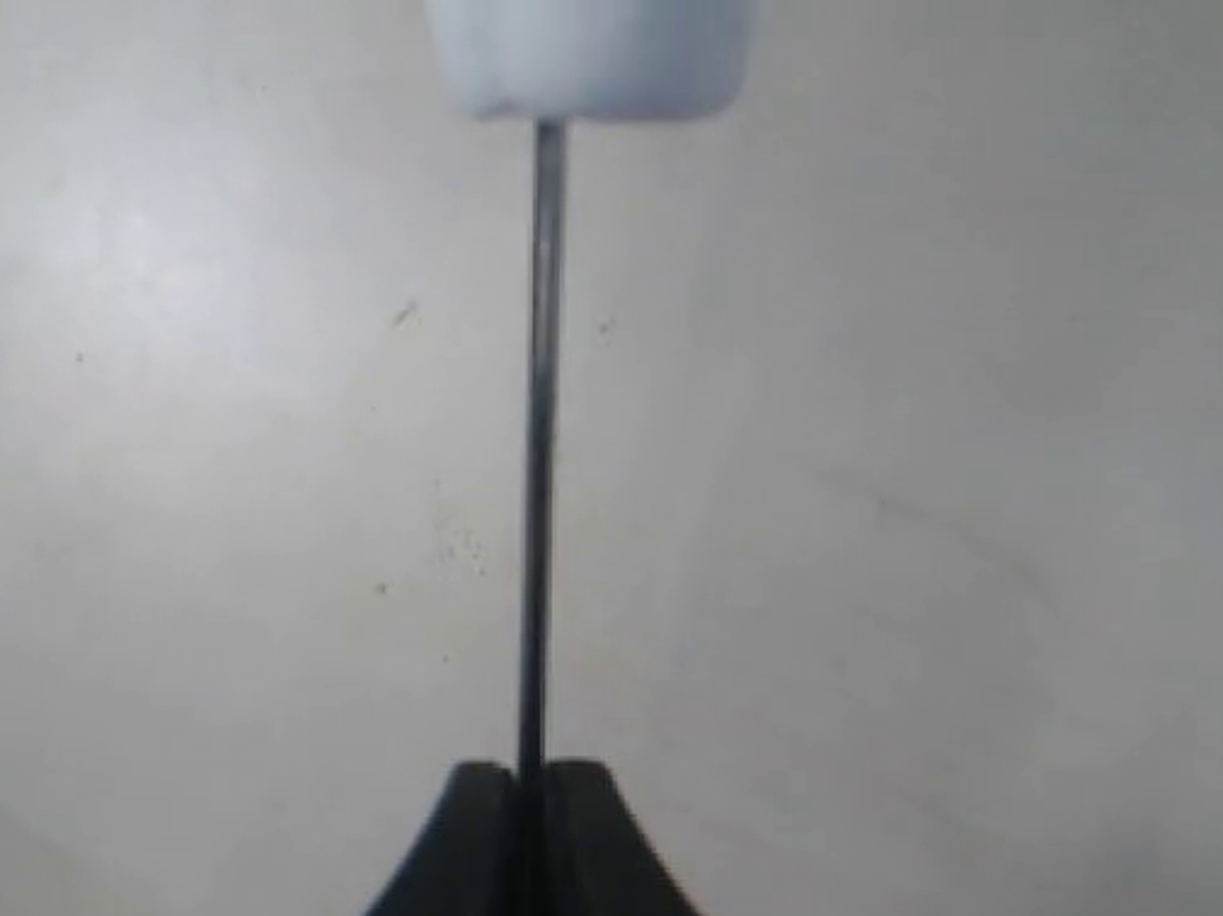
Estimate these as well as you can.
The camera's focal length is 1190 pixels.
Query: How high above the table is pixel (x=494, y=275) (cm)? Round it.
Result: approximately 0cm
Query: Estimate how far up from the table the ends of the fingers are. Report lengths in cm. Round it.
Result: approximately 7cm
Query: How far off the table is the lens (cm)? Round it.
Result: approximately 18cm
